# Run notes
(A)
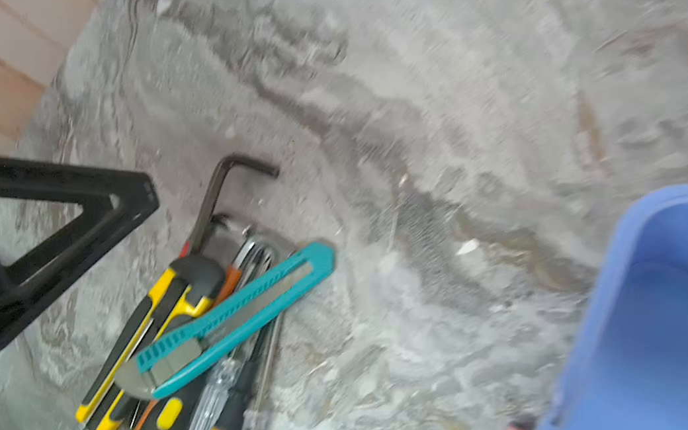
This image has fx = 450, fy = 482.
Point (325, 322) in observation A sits 29 cm from the camera.
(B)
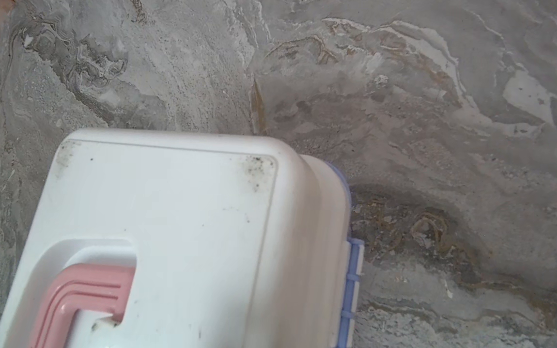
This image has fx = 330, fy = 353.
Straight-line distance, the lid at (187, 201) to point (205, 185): 1 cm.
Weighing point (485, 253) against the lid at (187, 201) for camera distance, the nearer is the lid at (187, 201).
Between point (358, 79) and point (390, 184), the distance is 8 cm.
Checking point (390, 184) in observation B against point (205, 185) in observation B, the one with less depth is point (205, 185) in observation B.
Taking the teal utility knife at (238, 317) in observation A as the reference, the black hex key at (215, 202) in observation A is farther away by 5 cm.
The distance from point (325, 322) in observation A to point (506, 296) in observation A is 12 cm.
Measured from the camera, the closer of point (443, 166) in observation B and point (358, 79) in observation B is point (443, 166) in observation B.
